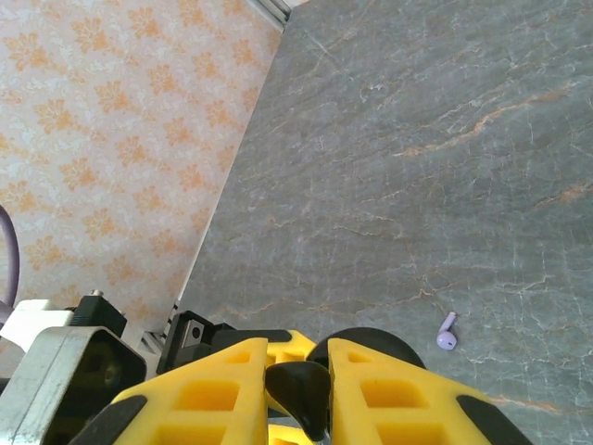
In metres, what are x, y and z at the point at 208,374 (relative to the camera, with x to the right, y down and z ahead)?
(-0.018, 0.031, 0.071)

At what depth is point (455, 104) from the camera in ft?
1.309

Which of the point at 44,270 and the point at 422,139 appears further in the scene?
the point at 44,270

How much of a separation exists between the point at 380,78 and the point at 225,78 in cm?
37.7

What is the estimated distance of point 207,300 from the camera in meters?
0.613

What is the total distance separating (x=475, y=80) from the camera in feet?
1.282

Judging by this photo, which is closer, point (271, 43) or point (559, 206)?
point (559, 206)

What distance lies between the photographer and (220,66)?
2.405ft

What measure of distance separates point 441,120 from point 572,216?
0.553 ft

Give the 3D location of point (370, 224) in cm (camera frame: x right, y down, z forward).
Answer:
(8.2, 0.6, 42.8)

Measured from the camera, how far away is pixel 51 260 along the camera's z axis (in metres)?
0.603

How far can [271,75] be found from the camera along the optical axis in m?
0.704

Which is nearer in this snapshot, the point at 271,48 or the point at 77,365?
the point at 77,365

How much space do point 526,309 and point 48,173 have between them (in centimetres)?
67.3

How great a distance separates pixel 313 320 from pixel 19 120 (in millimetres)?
529

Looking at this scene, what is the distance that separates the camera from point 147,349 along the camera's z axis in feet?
2.259

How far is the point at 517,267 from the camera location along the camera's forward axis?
0.306m

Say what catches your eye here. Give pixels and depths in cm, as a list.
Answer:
- pale lilac earbud (447,332): 32.4 cm
